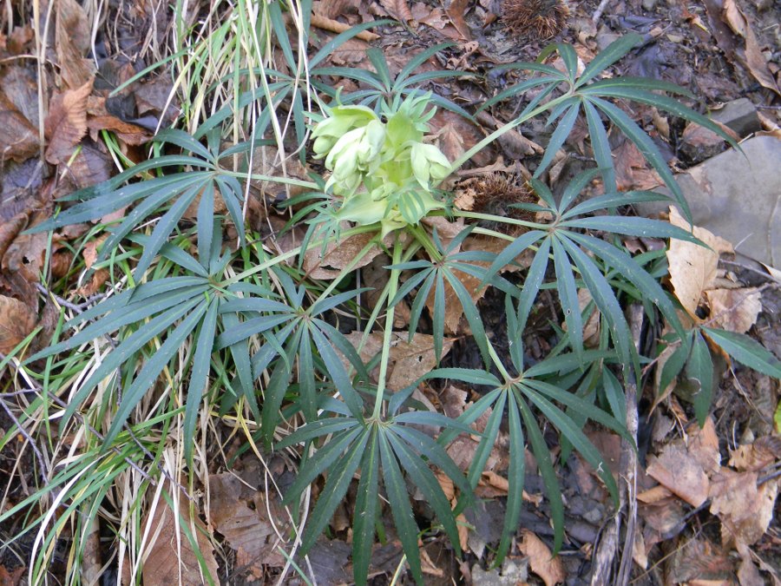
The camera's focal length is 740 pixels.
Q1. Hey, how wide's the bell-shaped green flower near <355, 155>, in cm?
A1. Looks like 2.4 cm.

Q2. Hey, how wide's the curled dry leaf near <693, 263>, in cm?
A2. Looks like 4.3 cm.

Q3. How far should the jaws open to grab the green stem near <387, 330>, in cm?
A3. I'd say 0.4 cm.

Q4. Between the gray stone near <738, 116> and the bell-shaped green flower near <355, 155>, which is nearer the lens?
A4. The nearer one is the bell-shaped green flower.

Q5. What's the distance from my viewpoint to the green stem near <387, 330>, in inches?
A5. I'd estimate 16.4 in.

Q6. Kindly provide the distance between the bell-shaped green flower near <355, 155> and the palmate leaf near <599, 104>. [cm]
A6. Best guess: 14.3 cm.

